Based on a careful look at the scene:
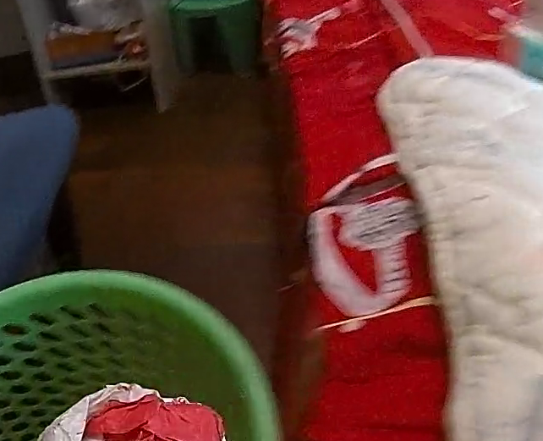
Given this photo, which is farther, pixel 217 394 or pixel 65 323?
pixel 65 323

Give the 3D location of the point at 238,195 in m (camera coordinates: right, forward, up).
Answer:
(-0.073, 1.199, 0.058)

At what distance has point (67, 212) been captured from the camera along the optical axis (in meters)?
0.685

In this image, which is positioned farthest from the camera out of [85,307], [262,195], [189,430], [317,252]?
[262,195]

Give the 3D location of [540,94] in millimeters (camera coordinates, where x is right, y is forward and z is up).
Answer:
(257, 437, 130)

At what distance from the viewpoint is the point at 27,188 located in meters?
0.494

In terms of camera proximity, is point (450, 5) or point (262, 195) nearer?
point (450, 5)

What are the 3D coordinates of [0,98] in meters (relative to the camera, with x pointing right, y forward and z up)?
(-0.960, 1.722, 0.500)

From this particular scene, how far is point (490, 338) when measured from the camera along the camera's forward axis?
241 millimetres

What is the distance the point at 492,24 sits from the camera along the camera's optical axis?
649 millimetres

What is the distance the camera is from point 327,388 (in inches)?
11.98

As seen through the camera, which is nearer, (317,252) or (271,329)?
(317,252)

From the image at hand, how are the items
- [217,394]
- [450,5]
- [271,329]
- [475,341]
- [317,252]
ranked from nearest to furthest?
[475,341], [217,394], [317,252], [450,5], [271,329]

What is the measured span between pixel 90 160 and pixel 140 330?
1086mm

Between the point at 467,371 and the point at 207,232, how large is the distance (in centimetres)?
89.5

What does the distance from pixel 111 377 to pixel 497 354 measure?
0.304m

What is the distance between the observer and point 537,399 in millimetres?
196

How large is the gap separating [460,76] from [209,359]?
1.157 ft

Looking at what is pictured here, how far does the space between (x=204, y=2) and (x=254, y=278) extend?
3.288 ft

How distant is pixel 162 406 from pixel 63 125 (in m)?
0.547

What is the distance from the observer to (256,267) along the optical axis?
1.022 m

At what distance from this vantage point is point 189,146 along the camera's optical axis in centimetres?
137.0

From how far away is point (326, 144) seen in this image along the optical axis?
51.4cm
